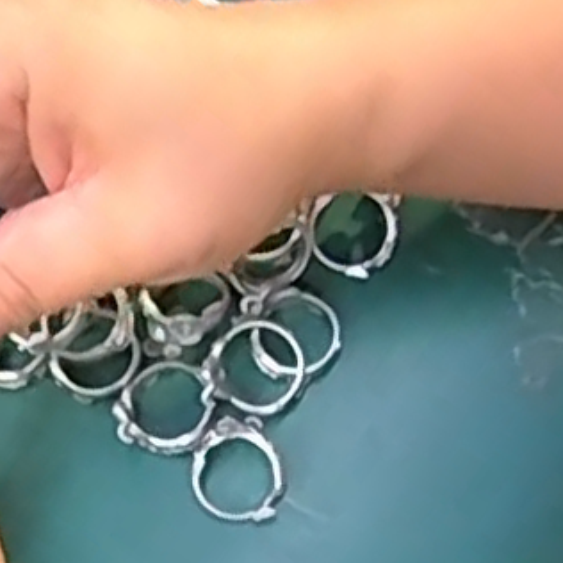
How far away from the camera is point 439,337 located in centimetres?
31.6

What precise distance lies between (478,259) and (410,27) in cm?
8.9

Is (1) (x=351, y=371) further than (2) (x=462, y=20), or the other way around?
(1) (x=351, y=371)

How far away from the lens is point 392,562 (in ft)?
0.961

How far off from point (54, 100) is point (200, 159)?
0.100ft

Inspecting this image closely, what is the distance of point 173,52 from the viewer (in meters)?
0.222

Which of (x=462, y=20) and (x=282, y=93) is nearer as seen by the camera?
(x=282, y=93)

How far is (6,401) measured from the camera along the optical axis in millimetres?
306

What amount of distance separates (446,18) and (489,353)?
0.099 metres

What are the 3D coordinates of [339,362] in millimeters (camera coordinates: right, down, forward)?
(16, 23, 312)

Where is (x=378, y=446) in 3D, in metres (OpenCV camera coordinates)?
(0.027, 0.045, 0.305)

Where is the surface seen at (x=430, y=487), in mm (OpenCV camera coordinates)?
(41, 56, 300)

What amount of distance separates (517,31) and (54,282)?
0.117 meters

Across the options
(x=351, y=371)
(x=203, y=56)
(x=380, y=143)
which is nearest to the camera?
(x=203, y=56)

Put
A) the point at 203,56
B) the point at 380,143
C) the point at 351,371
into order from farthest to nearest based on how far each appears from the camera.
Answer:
the point at 351,371 → the point at 380,143 → the point at 203,56

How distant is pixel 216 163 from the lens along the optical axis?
0.227 metres

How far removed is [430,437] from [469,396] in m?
0.016

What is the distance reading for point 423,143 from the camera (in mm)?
257

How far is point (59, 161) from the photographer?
0.749ft

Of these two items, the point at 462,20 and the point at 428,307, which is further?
the point at 428,307

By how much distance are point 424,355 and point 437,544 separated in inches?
2.10

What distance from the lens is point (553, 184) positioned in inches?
11.08

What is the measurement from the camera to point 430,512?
29.7 centimetres
